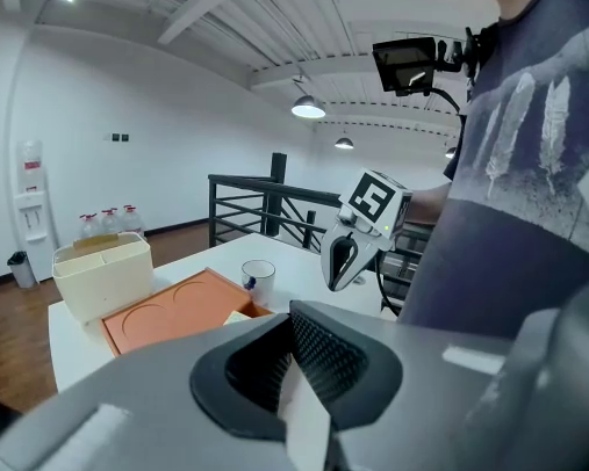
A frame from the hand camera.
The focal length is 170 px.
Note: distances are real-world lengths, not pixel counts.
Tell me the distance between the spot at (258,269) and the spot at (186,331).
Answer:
Approximately 21 centimetres.
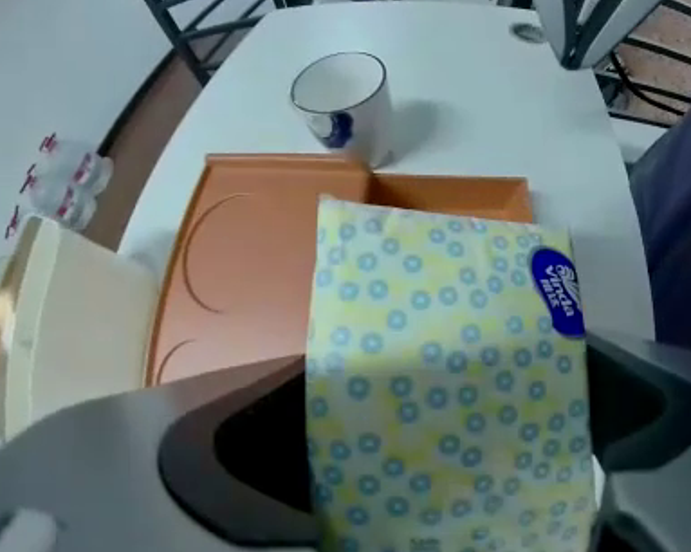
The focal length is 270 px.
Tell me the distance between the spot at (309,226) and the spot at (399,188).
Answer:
Approximately 8 centimetres.
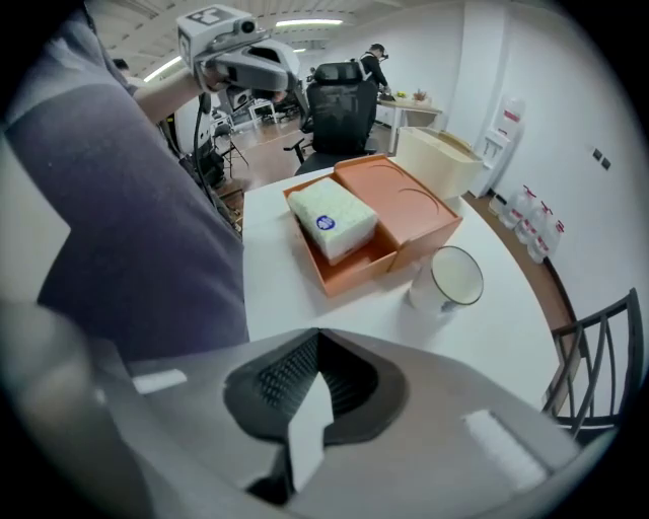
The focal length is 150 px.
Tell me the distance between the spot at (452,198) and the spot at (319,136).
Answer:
Approximately 107 centimetres.
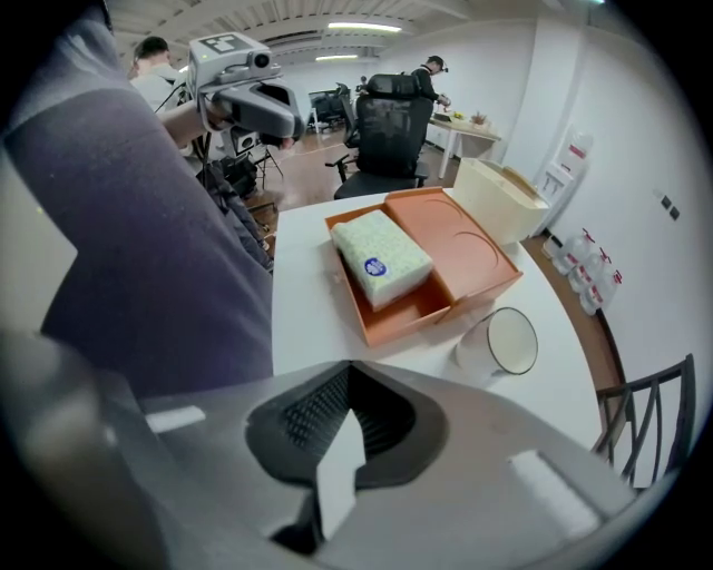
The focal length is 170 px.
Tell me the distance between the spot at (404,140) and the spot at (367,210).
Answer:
Approximately 93 centimetres.
